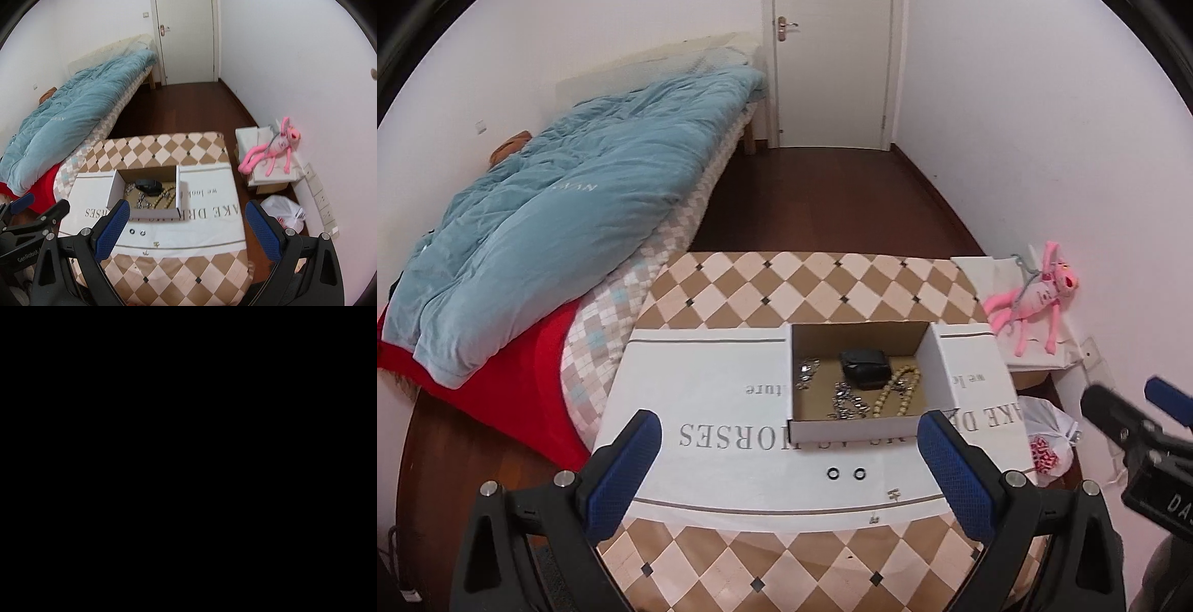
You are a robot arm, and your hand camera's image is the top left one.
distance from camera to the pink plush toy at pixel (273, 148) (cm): 74.1
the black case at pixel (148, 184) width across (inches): 2.9
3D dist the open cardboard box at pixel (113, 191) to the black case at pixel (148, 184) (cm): 9.9
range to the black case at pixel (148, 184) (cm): 35.9
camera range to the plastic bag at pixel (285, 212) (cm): 57.9
